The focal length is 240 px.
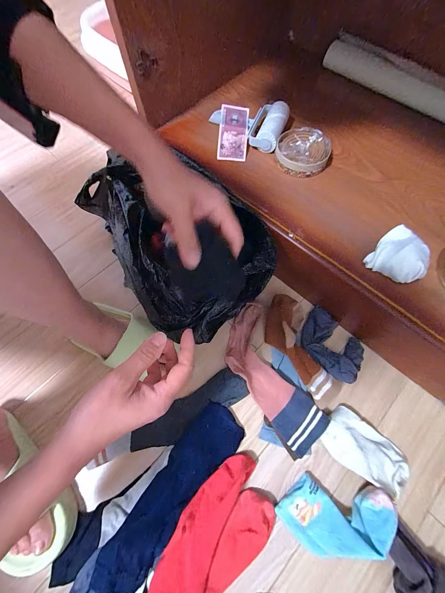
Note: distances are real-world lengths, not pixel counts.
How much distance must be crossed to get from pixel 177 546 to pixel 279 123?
2.369 ft

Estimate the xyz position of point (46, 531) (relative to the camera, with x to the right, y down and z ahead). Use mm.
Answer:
(-259, 347, 360)

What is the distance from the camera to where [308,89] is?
601mm

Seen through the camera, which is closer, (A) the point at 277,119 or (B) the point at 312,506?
(B) the point at 312,506

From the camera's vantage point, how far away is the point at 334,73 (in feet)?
1.904

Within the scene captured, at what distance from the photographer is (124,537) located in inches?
13.95

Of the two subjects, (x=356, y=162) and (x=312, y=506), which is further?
(x=356, y=162)

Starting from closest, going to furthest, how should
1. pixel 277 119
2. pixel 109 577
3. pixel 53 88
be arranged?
pixel 53 88 < pixel 109 577 < pixel 277 119

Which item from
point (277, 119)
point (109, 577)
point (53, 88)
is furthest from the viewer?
point (277, 119)

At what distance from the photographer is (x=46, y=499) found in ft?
0.681

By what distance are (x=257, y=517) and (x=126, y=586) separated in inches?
7.93

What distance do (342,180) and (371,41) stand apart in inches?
13.18

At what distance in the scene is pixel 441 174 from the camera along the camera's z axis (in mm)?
478

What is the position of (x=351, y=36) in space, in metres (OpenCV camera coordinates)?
(0.280, -0.568, 0.533)

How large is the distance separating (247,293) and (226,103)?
42.6 centimetres

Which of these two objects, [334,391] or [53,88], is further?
[334,391]

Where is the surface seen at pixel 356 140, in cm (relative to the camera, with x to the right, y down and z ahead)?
(27.4, -32.0, 50.1)

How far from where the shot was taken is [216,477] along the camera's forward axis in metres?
0.395

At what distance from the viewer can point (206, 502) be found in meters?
0.374

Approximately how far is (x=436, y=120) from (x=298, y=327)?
540mm

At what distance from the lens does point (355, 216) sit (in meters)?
0.440

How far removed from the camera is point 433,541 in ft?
1.245

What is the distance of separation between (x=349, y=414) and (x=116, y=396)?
39.7 centimetres
